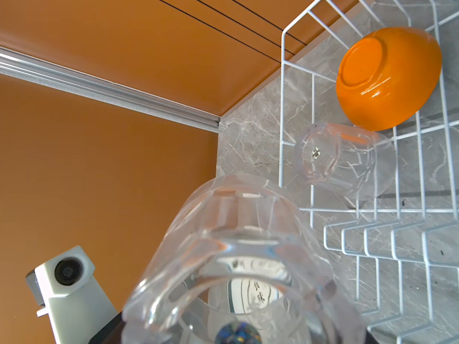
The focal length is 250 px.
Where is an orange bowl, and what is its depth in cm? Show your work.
Position in the image: (391, 65)
Opposite edges: (363, 38), (415, 111)
Span in pixels = sqrt((415 - 363)^2 + (111 - 38)^2) = 90 px
True span: about 9.6 cm
Distance = focal length * true span / span in pixels = 250 * 9.6 / 90 = 26.7 cm
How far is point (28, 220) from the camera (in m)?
0.566
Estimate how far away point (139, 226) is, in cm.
68.5
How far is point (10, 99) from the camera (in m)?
0.584
